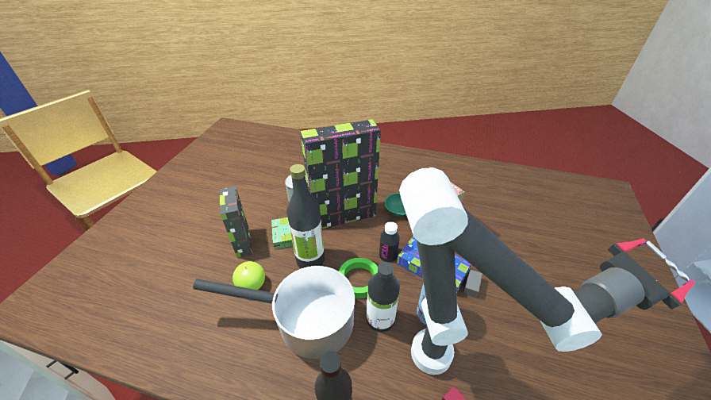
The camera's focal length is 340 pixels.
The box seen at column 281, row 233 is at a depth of 92.7 cm.
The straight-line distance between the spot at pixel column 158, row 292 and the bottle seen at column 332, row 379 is 56.3 cm.
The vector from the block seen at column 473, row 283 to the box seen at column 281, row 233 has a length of 51.2 cm.
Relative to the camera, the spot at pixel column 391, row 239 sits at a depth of 83.3 cm.
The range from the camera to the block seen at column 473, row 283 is 80.7 cm.
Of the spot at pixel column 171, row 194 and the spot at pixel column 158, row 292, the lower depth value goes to the spot at pixel column 158, row 292.
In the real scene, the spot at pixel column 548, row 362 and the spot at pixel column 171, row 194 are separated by 112.6 cm, point to point.
